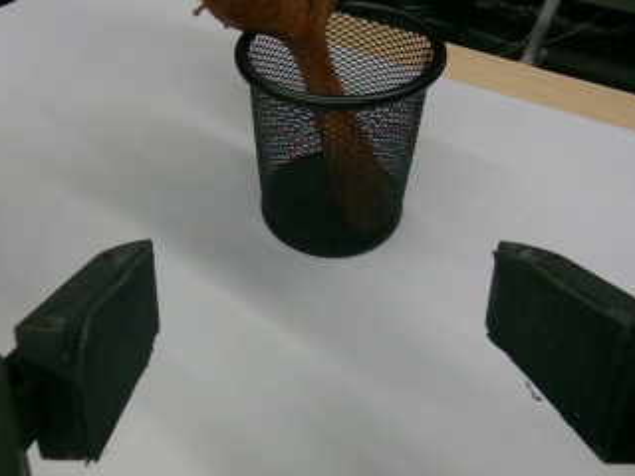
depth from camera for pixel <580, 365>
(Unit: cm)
7.4
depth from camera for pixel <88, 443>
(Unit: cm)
6.3
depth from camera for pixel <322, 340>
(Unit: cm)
20.5
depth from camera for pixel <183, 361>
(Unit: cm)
19.6
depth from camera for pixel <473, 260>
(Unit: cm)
23.6
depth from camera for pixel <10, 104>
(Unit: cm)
32.2
